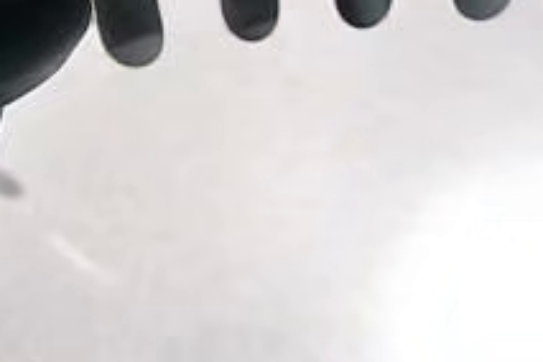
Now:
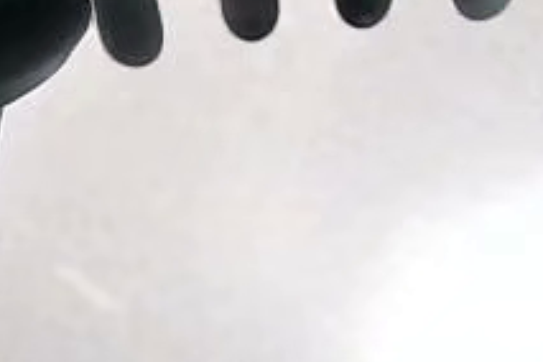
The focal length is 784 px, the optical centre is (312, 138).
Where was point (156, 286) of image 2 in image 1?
[176, 259]
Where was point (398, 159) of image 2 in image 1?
[427, 134]
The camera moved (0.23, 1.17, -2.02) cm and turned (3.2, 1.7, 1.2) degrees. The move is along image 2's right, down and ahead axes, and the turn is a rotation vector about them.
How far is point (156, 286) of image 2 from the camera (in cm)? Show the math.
In image 1: (176, 259)
Lens distortion: small
With the camera's turn undone = (176, 259) rotated by (-3.2, -1.7, -1.2) degrees = (153, 308)
Parallax in y = 308 - 286 = 22 px
Pixels from centre = 308 - 138 = 170 px
Depth = (focal length * move down - pixels from centre * move ahead) / parallax = (784 * 1.17 - 170 * (-2.02)) / 22 = (917.28 - (-343.4)) / 22 = 1260.68 / 22 = 57.3 cm
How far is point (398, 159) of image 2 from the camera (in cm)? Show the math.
In image 1: (427, 134)
Lens distortion: small
With the camera's turn undone = (427, 134) rotated by (-3.2, -1.7, -1.2) degrees = (404, 176)
Parallax in y = 176 - 159 = 17 px
Pixels from centre = 176 - 138 = 38 px
Depth = (focal length * move down - pixels from centre * move ahead) / parallax = (784 * 1.17 - 38 * (-2.02)) / 17 = (917.28 - (-76.76)) / 17 = 994.04 / 17 = 58.5 cm
